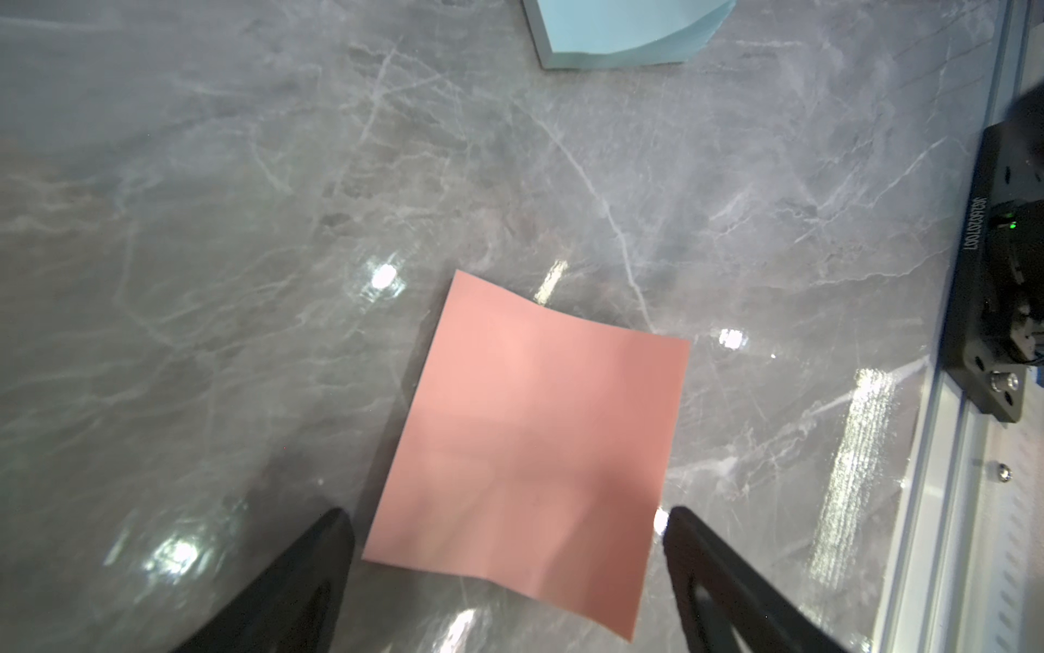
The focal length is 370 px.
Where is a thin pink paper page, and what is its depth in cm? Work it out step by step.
Pixel: (520, 499)
Edge pixels: (409, 414), (660, 490)
Size in the image = √((660 - 409)² + (490 - 414)²) = 262 px
Actual size ≈ 7.8 cm
Depth = focal length · actual size / size in the image = 370 · 7.8 / 262 = 11.0 cm
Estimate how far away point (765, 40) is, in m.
0.189
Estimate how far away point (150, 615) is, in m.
0.084
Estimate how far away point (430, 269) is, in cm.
11.5
